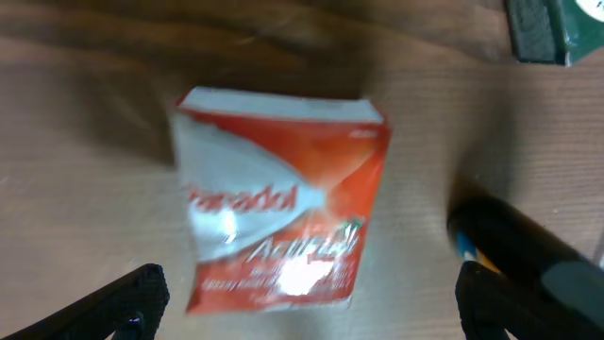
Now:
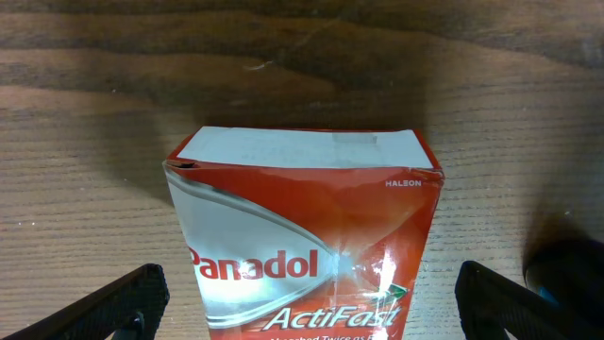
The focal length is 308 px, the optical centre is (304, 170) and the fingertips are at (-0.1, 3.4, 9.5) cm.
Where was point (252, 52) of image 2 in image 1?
[241, 27]
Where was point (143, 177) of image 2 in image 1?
[132, 136]
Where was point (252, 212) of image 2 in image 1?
[247, 153]
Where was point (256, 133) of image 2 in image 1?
[243, 94]
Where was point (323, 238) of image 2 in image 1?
[303, 175]
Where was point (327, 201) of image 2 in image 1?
[306, 145]
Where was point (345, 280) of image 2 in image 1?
[317, 212]
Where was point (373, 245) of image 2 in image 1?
[340, 183]
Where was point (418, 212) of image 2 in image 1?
[374, 158]
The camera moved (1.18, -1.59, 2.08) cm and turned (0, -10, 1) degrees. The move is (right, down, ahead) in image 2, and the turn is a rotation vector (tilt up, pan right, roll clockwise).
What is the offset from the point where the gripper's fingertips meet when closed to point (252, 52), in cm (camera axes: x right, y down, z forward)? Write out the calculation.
Same point in image 1: (241, 27)
Lens distortion: small
Without the rotation = (241, 27) rotated by (0, 10, -1) degrees = (293, 31)
Disparity in x = 293 − 252 = 41 px
Pixels from centre = 293 − 304 = -11 px
Depth = (focal length × move right − pixels from centre × move ahead) ÷ disparity = (308 × 1.18 − (-11) × 2.08) ÷ 41 = (363.44 − (-22.88)) ÷ 41 = 386.32 ÷ 41 = 9.4 cm
Right of the camera = (x − centre x) × depth ÷ focal length = (252 − 304) × 9.4 ÷ 308 = -1.6 cm
Down from the camera = (y − centre y) × depth ÷ focal length = (52 − 170) × 9.4 ÷ 308 = -3.6 cm
Offset = (right, down, depth) − fingertips = (-1.6, -3.6, 9.4) − (-0.1, 3.4, 9.5) = (-1.5, -7.0, -0.1) cm
Between the fingers? no
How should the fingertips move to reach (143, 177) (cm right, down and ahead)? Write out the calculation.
Same point in image 1: (132, 136)
Lens distortion: small
Without the rotation = (132, 136) rotated by (0, 10, -1) degrees = (196, 141)
Disparity in x = 196 − 143 = 53 px
Pixels from centre = 196 − 304 = -108 px
Depth = (focal length × move right − pixels from centre × move ahead) ÷ disparity = (308 × 1.18 − (-108) × 2.08) ÷ 53 = (363.44 − (-224.64)) ÷ 53 = 588.08 ÷ 53 = 11.1 cm
Right of the camera = (x − centre x) × depth ÷ focal length = (143 − 304) × 11.1 ÷ 308 = -5.8 cm
Down from the camera = (y − centre y) × depth ÷ focal length = (177 − 170) × 11.1 ÷ 308 = 0.3 cm
Offset = (right, down, depth) − fingertips = (-5.8, 0.3, 11.1) − (-0.1, 3.4, 9.5) = (-5.7, -3.1, 1.6) cm
Between the fingers? no
